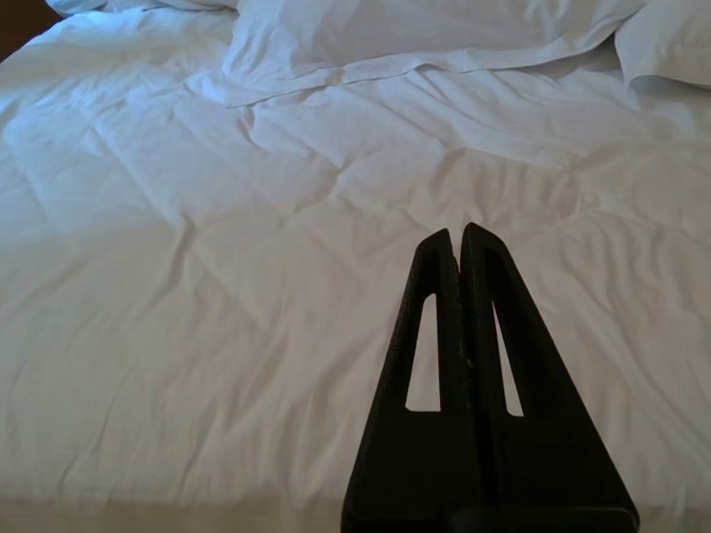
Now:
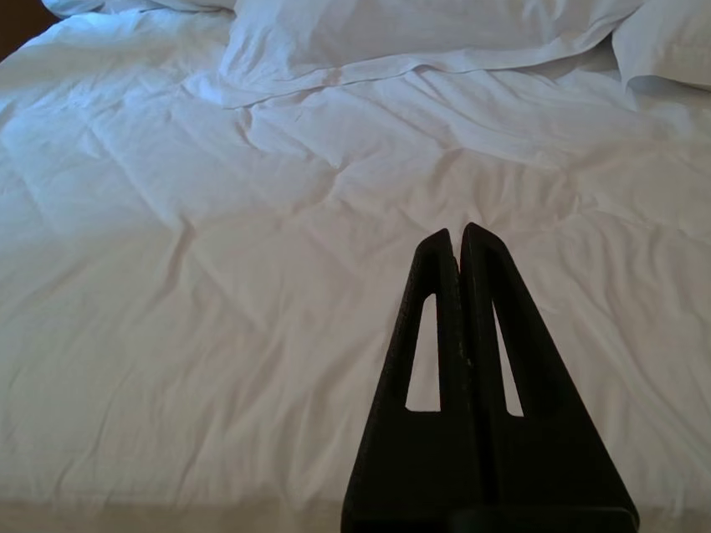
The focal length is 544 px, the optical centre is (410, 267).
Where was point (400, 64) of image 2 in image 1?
[402, 63]
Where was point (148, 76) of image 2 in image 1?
[151, 75]
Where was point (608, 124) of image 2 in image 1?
[610, 123]
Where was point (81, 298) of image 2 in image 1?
[84, 295]
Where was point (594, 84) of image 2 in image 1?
[596, 83]
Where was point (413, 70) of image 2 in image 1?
[416, 69]
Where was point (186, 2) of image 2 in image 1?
[189, 1]
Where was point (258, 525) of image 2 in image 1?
[259, 523]
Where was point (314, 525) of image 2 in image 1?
[315, 522]
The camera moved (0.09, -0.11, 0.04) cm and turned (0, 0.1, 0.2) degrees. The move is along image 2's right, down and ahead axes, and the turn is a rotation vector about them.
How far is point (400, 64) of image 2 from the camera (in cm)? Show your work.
In image 1: (402, 63)
Lens distortion: small
Corrected for the turn = (402, 63) rotated by (0, -0.1, -0.2) degrees = (400, 63)
Shift in y = 63 − 64 = -1 px, too small to triangulate
Estimated depth ≈ 87.2 cm
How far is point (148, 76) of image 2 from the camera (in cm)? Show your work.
In image 1: (151, 75)
Lens distortion: small
Corrected for the turn = (151, 75) rotated by (0, -0.1, -0.2) degrees = (149, 76)
Shift in x = 149 − 148 = 1 px, too small to triangulate
Estimated depth ≈ 89.3 cm
